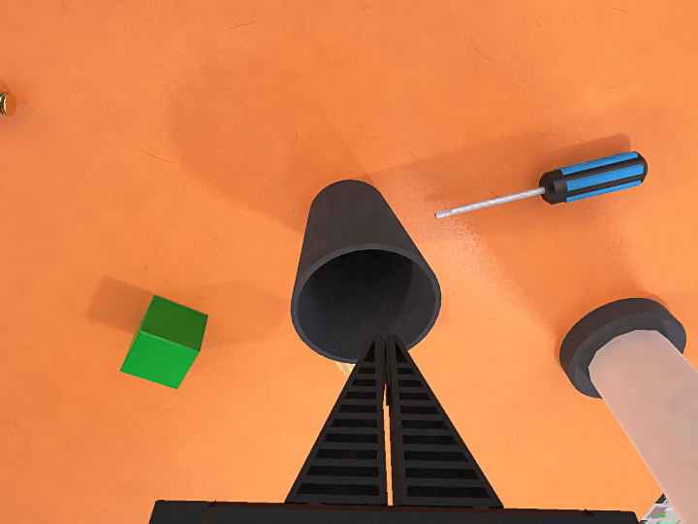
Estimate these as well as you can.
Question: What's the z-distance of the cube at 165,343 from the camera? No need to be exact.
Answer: around 0.30 metres

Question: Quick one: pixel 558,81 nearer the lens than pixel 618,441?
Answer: yes

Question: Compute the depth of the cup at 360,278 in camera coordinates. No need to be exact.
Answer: around 0.30 metres

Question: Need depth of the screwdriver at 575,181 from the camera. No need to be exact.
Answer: around 0.29 metres

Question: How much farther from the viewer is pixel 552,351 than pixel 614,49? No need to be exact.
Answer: around 0.12 metres

